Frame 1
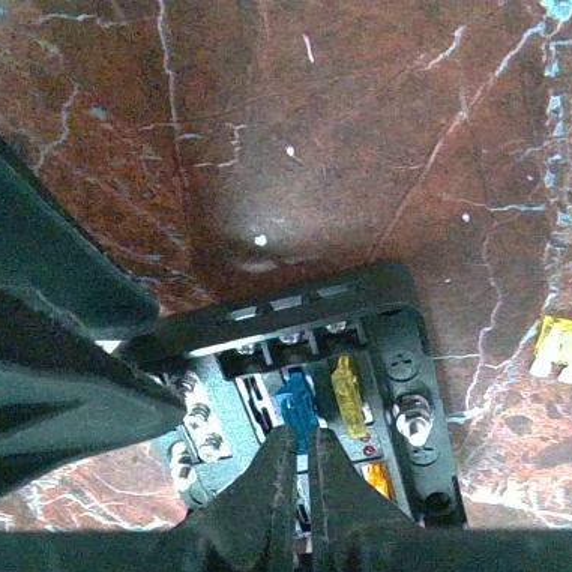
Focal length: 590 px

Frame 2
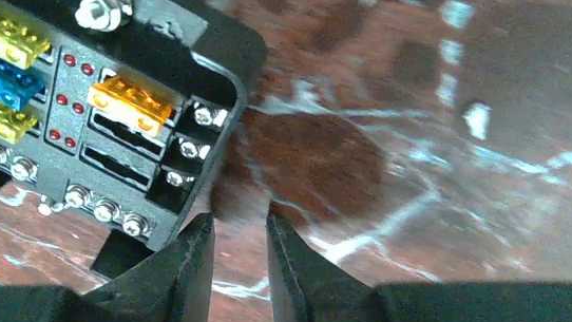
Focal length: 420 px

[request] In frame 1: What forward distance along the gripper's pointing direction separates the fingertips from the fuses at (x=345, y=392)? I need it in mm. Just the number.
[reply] 10
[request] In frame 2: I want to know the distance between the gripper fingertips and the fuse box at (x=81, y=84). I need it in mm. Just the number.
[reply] 68
